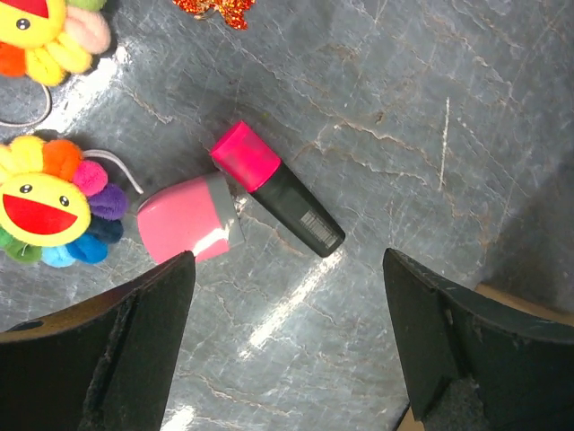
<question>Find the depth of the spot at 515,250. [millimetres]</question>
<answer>320 millimetres</answer>
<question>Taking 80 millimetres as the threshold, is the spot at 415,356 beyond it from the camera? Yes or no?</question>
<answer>Yes</answer>
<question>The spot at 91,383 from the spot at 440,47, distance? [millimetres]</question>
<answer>255 millimetres</answer>
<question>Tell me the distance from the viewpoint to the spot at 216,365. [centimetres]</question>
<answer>25.1 centimetres</answer>
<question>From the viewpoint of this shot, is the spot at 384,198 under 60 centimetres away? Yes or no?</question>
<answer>Yes</answer>
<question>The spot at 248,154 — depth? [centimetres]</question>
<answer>19.3 centimetres</answer>
